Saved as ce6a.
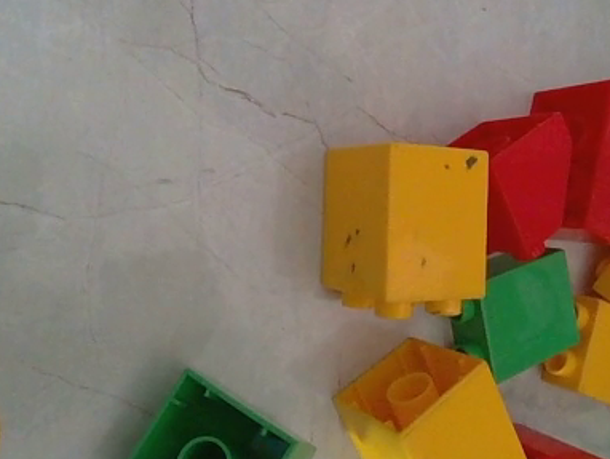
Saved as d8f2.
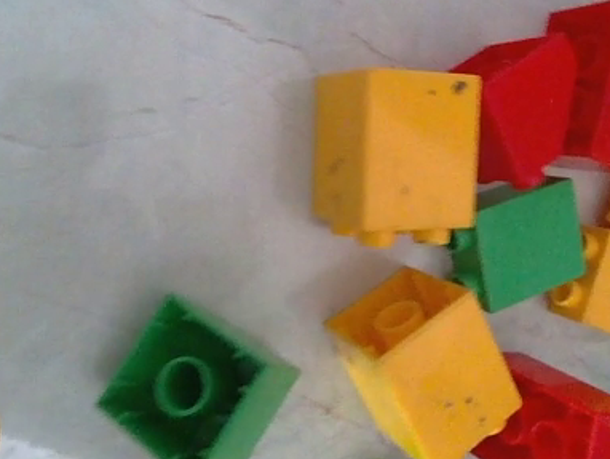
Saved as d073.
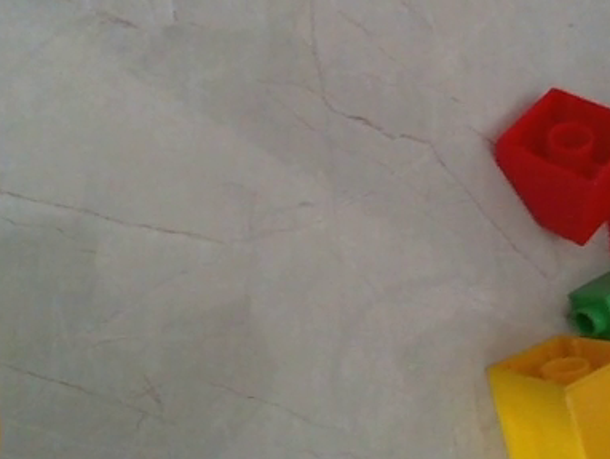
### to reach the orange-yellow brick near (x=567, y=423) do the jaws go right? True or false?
true

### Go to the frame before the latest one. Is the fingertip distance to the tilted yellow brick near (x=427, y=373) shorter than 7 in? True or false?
true

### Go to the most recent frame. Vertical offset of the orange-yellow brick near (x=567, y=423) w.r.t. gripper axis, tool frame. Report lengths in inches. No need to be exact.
down: 2 in

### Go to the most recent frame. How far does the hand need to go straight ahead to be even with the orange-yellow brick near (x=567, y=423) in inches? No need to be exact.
2 in

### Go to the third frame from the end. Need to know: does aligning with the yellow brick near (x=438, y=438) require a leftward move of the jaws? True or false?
false

